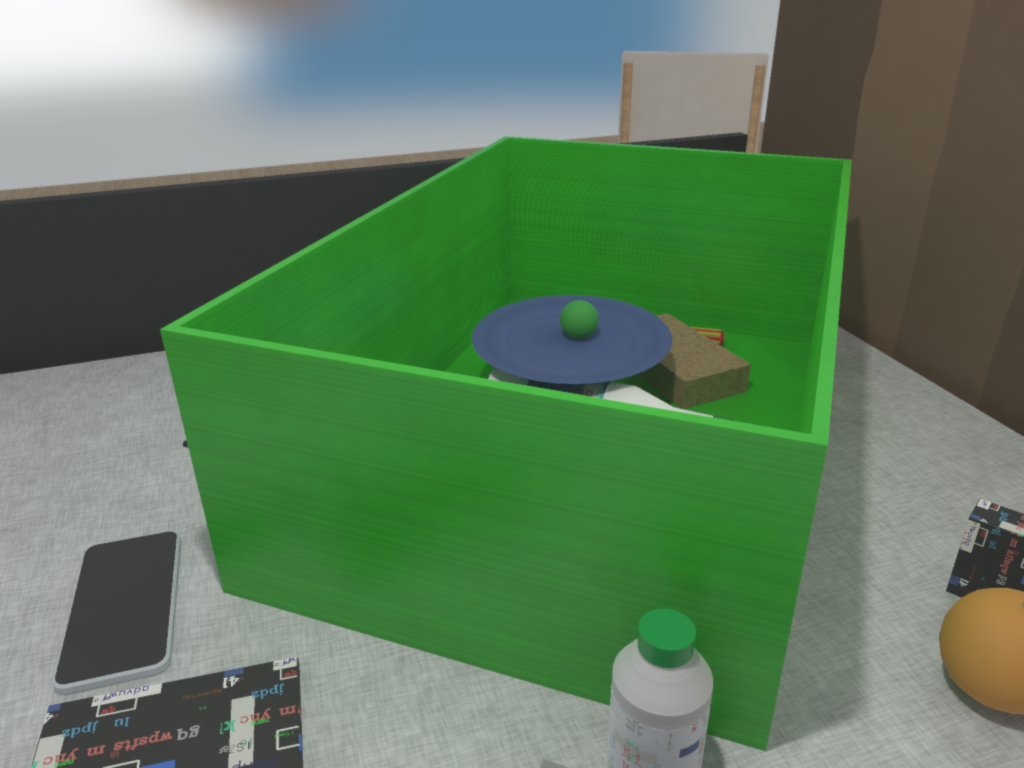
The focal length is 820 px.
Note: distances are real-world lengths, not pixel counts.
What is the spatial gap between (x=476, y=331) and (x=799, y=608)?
0.412 metres

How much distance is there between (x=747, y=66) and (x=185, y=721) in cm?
235.0

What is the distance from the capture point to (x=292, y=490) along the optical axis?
1.786 feet

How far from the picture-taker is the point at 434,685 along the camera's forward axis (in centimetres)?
54.5

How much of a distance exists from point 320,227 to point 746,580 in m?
0.752

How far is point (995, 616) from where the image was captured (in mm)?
501

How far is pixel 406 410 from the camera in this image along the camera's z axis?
47.7 centimetres

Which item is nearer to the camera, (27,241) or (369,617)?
(369,617)

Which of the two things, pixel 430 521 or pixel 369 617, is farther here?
pixel 369 617

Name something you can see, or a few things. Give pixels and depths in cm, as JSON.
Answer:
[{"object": "phone", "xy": [120, 613], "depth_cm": 59.6}, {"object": "bottle", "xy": [659, 696], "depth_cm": 43.0}]

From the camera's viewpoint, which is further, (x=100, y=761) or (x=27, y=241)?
(x=27, y=241)

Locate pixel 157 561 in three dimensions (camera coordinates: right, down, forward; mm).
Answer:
(-278, 139, 645)

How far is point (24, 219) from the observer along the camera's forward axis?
916mm

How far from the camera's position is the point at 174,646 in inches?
22.76

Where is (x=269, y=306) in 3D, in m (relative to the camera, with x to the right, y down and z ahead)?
(-0.180, -0.057, 0.609)

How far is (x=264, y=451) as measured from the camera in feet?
1.761

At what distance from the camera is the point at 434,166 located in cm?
104.0

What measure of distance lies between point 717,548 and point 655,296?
62.1cm
